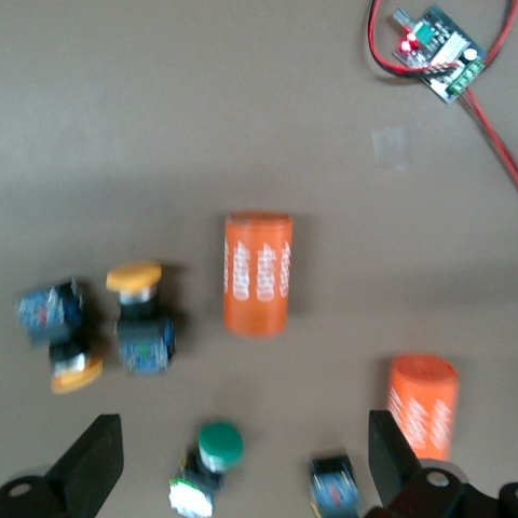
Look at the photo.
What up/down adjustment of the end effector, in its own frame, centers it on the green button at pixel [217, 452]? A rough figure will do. Go 10 centimeters down.
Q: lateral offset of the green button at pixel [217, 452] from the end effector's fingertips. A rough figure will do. 3 centimeters left, more or less.
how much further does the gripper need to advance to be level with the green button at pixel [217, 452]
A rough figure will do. About 16 centimeters along the axis.
